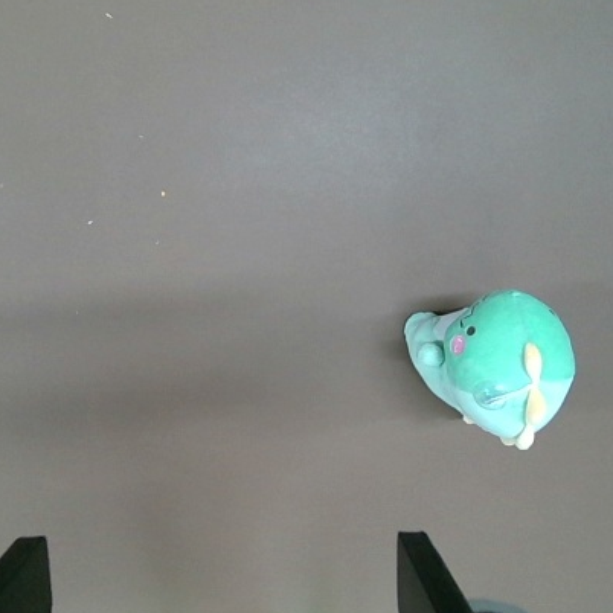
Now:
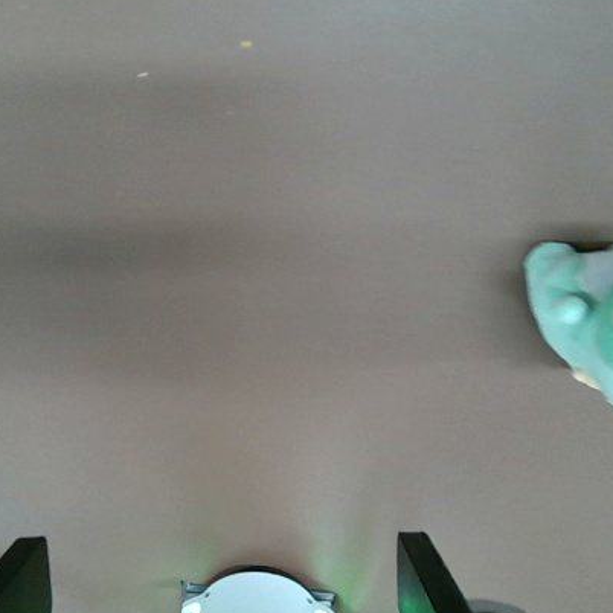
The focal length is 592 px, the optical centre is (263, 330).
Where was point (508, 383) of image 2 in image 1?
[417, 437]
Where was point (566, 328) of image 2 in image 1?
[434, 371]
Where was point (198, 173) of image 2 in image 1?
[138, 290]
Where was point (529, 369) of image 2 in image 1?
[432, 423]
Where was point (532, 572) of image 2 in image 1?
out of view
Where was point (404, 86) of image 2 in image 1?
[282, 210]
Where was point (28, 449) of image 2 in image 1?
hidden
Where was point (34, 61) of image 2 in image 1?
[10, 221]
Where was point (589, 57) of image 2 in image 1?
[409, 176]
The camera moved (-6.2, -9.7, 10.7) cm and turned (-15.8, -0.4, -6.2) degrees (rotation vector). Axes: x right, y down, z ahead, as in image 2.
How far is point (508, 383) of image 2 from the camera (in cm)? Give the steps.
In image 1: (417, 437)
Lens distortion: small
Corrected for the turn = (417, 437) rotated by (15.8, 0.4, 6.2) degrees = (416, 289)
Disparity in y = 289 − 383 = -94 px
Pixels from centre = 289 − 330 = -41 px
Depth = (focal length × move down − pixels from centre × move ahead) / disparity = (592 × (-9.7) − (-41) × 10.7) / (-94) = (-5742.4 − (-438.7)) / (-94) = -5303.7 / (-94) = 56.4 cm
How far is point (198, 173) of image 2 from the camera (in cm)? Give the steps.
In image 1: (138, 290)
Lens distortion: small
Corrected for the turn = (138, 290) rotated by (15.8, 0.4, 6.2) degrees = (149, 105)
Disparity in y = 105 − 173 = -68 px
Pixels from centre = 105 − 330 = -225 px
Depth = (focal length × move down − pixels from centre × move ahead) / disparity = (592 × (-9.7) − (-225) × 10.7) / (-68) = (-5742.4 − (-2407.5)) / (-68) = -3334.9 / (-68) = 49.0 cm
